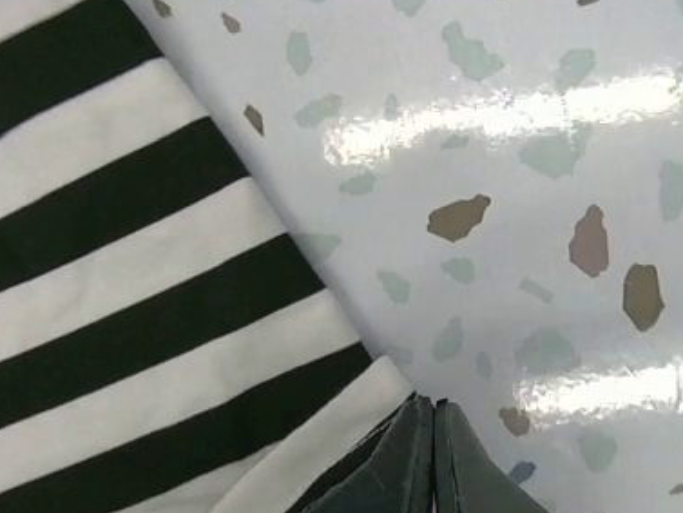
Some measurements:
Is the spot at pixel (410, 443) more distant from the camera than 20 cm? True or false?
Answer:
false
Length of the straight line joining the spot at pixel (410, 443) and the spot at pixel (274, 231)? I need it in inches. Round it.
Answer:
4 in
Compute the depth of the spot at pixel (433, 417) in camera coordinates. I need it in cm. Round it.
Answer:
13 cm
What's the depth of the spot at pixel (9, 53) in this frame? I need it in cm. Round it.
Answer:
22 cm
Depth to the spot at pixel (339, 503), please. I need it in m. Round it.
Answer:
0.09 m
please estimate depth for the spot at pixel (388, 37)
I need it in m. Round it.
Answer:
0.21 m
